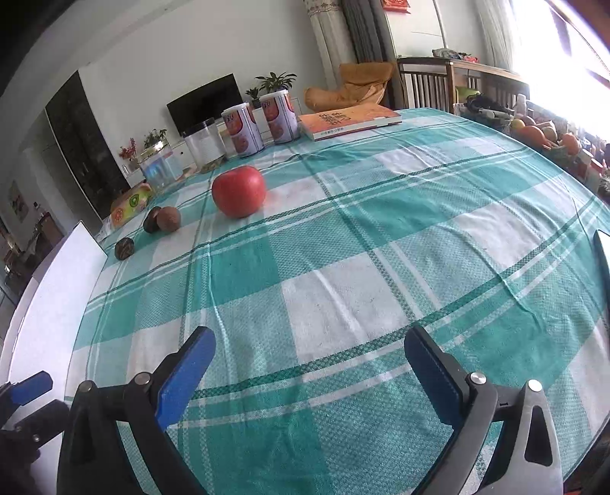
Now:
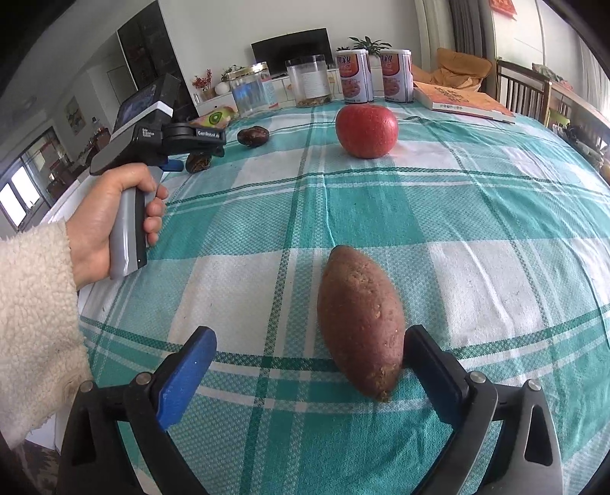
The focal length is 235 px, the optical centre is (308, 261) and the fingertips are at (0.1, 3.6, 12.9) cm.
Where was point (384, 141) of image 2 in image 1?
[250, 199]
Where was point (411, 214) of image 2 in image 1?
[272, 260]
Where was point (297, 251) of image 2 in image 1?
[190, 314]
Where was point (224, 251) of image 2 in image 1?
[148, 324]
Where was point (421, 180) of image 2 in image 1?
[286, 223]
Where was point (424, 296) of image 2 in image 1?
[276, 327]
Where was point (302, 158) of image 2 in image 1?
[196, 231]
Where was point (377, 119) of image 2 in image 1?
[239, 182]
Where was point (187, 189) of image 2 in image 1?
[120, 276]
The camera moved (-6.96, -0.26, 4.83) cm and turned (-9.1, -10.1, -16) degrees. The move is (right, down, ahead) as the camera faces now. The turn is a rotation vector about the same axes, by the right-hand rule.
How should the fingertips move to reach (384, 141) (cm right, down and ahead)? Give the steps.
Same point in image 1: (250, 199)
Lens distortion: too large to triangulate
Depth by eye ≈ 20.3 cm
Right of the camera ≈ 7.5 cm
Down from the camera ≈ -12.0 cm
Offset = (right, down, depth) - fingertips = (7.5, -12.0, 20.3) - (0.1, 3.6, 12.9) = (7.4, -15.6, 7.4) cm
Would closing now pinch that exact spot? no
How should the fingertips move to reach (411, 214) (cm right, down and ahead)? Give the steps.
Same point in image 1: (272, 260)
Lens distortion: too large to triangulate
Depth by eye ≈ 16.7 cm
Right of the camera ≈ 7.9 cm
Down from the camera ≈ -3.6 cm
Offset = (right, down, depth) - fingertips = (7.9, -3.6, 16.7) - (0.1, 3.6, 12.9) = (7.8, -7.2, 3.8) cm
Would closing now pinch that exact spot? no
